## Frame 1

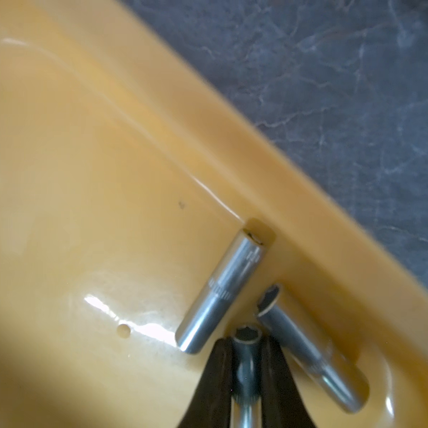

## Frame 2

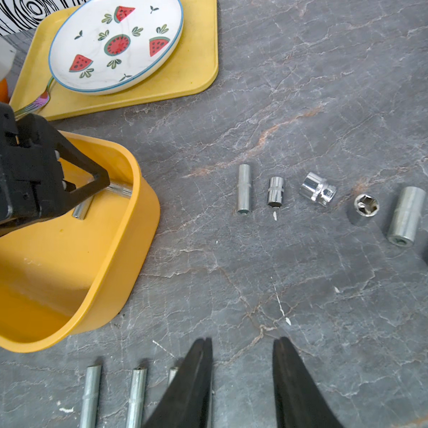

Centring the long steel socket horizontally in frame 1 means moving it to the left.
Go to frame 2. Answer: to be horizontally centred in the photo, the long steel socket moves left.
